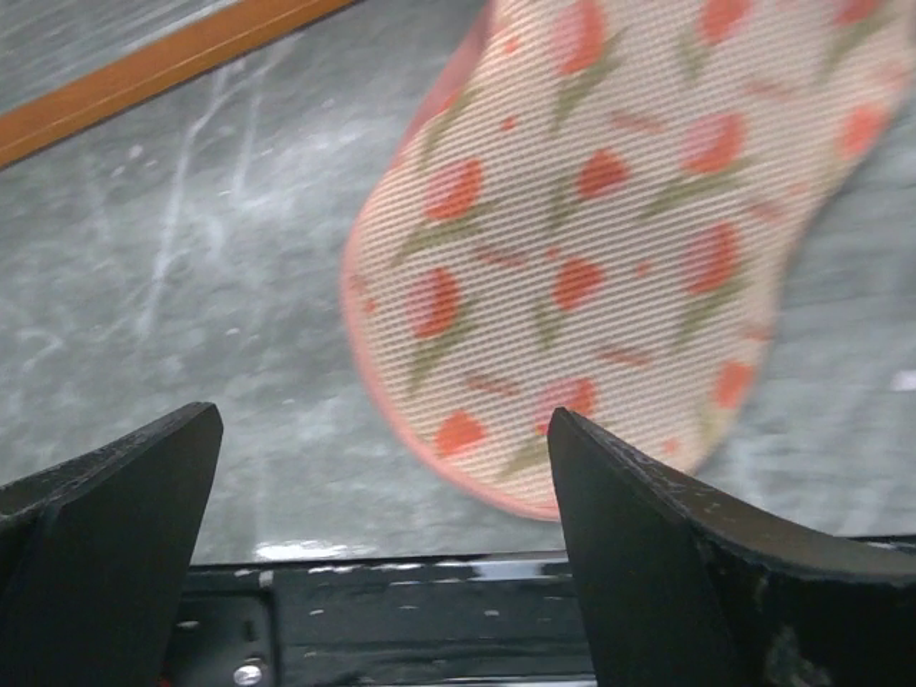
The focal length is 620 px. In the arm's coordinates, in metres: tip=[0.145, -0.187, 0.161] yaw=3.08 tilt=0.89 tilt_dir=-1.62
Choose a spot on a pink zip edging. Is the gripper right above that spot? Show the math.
Pink zip edging: pixel (375, 382)
Where the gripper would land: (398, 389)
Gap right in the image ≈ -0.010 m
Gap up in the image ≈ 0.002 m
Image right, in the arm's axes = (cos(yaw), sin(yaw)) = (cos(3.08), sin(3.08)) = (-0.998, 0.062)
Image up, in the arm's axes = (-sin(yaw), cos(yaw)) = (-0.062, -0.998)
Move = gap right × image right + gap up × image up = -0.010 × (-0.998, 0.062) + 0.002 × (-0.062, -0.998) = (0.010, -0.003) m
Target = tip + move = (0.145, -0.187) + (0.010, -0.003) = (0.155, -0.190) m
Distance to move = √(0.010² + (-0.003)²) = 0.010 m
Lined up (within 0.02 m)? 0.010 < 0.02, so yes
